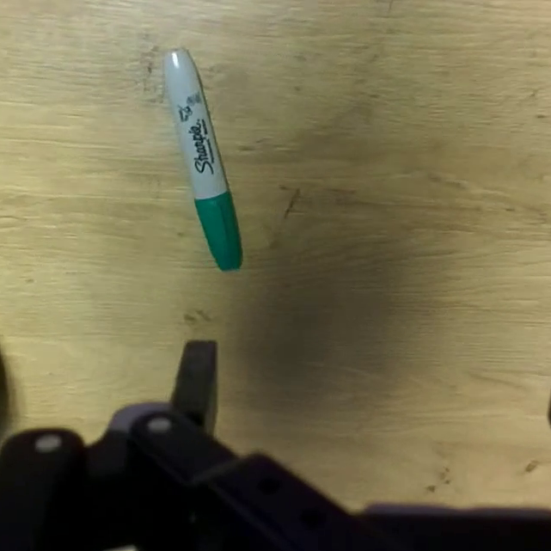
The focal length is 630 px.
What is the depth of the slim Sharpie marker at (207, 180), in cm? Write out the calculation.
Actual span ≈ 13.9 cm
Opposite edges: (174, 50), (230, 269)
Span in pixels = √((230 − 174)² + (269 − 50)²) = 226 px
Depth = focal length × actual span ÷ span in pixels = 630 × 13.9 ÷ 226 = 38.7 cm
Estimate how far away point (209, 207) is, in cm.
39.7
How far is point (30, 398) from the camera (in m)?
0.474
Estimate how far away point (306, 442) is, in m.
0.503
